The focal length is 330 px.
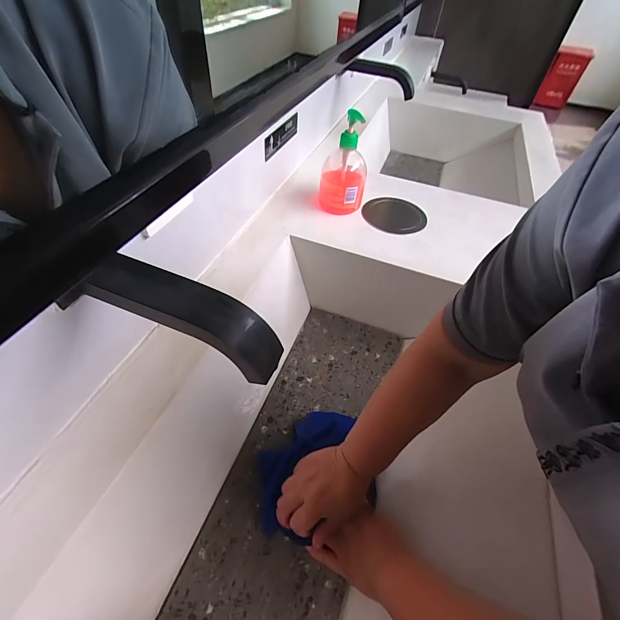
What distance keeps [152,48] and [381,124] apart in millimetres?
954

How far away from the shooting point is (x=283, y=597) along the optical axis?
388 millimetres

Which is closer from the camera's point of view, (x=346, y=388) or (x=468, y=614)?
(x=468, y=614)

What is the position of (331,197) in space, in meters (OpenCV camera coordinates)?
(0.039, -0.209, 0.611)

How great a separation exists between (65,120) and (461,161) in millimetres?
1191

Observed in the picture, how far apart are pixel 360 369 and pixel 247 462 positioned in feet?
0.816

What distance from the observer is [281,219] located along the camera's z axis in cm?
60.3

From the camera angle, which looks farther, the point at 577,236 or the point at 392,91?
the point at 392,91

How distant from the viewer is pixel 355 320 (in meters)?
0.675

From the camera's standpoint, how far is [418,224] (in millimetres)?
618

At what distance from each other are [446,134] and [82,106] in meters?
1.308

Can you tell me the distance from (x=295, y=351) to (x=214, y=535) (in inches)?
11.99

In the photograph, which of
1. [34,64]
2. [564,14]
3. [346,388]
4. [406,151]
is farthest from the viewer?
[564,14]

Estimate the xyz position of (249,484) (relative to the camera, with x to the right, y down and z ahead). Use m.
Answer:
(-0.085, 0.245, 0.462)

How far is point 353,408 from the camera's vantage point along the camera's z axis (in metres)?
0.551

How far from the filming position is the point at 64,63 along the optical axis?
0.226 m

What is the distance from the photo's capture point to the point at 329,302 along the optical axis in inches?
26.53

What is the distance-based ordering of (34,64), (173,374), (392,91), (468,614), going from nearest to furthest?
(34,64)
(468,614)
(173,374)
(392,91)

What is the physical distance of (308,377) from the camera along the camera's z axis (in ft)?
1.925

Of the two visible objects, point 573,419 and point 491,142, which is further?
point 491,142

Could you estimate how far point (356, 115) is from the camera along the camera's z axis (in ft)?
1.718

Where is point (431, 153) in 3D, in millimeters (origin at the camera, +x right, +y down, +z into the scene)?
(468, -602, 1264)

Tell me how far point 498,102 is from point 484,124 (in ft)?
2.831
